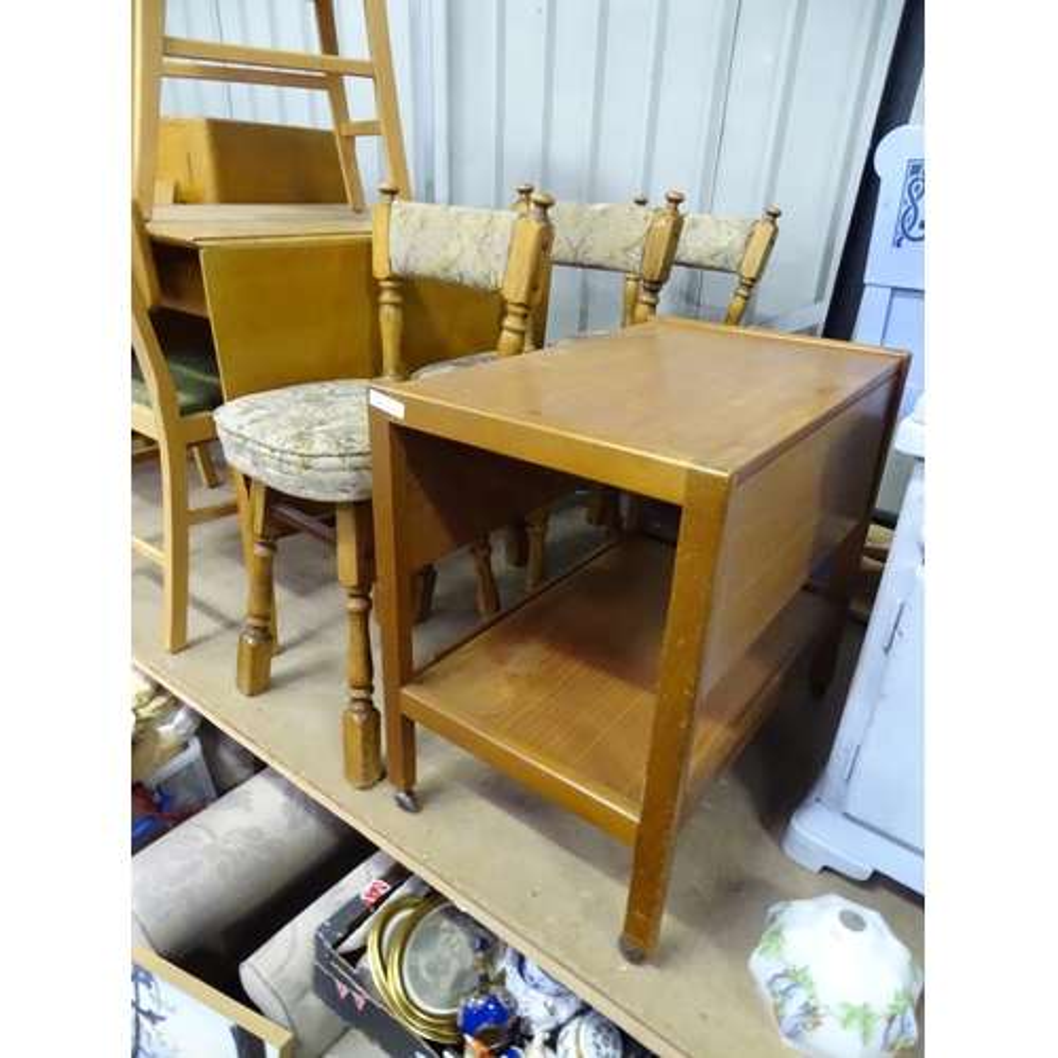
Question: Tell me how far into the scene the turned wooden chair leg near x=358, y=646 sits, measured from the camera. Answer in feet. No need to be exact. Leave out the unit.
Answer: 5

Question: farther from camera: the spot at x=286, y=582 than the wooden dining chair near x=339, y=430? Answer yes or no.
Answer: Yes.

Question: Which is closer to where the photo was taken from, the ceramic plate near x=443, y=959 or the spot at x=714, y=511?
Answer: spot at x=714, y=511

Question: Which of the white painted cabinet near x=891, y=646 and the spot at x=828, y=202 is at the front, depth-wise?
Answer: white painted cabinet near x=891, y=646

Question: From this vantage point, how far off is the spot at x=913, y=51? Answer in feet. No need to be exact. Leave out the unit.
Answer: 7

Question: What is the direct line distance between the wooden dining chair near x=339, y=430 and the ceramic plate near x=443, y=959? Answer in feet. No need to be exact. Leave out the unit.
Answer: 3

